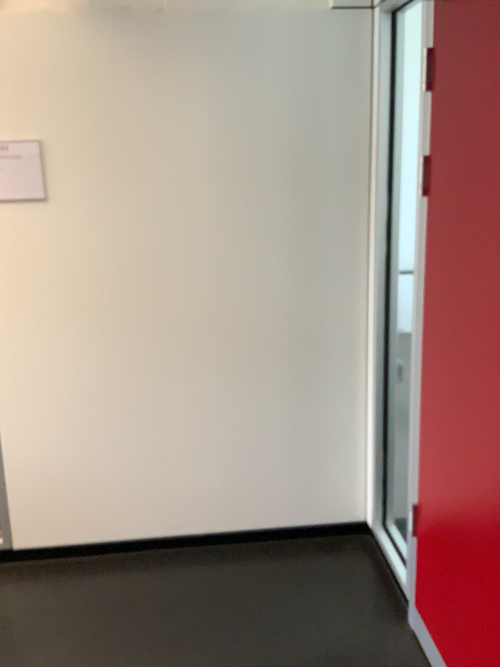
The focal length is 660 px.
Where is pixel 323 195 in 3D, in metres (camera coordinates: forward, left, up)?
(2.56, -0.29, 0.54)

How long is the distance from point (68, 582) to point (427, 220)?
1948mm

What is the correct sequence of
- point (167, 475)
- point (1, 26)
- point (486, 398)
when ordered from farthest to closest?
point (167, 475) > point (1, 26) > point (486, 398)

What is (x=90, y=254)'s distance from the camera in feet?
8.28

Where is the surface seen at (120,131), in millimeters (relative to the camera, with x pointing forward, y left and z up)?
(2423, 478, 749)

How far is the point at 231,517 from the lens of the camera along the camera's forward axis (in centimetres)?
288

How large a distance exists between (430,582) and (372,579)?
21.7 inches

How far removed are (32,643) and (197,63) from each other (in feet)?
7.01

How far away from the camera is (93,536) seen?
2829 millimetres

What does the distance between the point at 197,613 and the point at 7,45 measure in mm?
2157

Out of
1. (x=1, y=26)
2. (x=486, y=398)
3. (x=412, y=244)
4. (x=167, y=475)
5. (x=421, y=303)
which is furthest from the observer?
(x=167, y=475)

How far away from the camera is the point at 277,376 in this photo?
2736 millimetres

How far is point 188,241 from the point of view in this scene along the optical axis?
2.56 m

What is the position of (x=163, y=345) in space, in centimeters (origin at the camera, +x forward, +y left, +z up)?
(265, 34, -5)

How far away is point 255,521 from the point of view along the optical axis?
2.90 metres

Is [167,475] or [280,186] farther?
[167,475]

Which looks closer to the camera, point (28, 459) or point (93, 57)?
point (93, 57)

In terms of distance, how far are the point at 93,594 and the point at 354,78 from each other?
2.20 metres

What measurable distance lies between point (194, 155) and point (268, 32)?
1.71ft

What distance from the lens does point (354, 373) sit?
2.77 m

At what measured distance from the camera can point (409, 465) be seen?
2.25 meters

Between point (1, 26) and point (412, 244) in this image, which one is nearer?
point (1, 26)

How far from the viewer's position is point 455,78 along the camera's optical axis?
1.69 meters
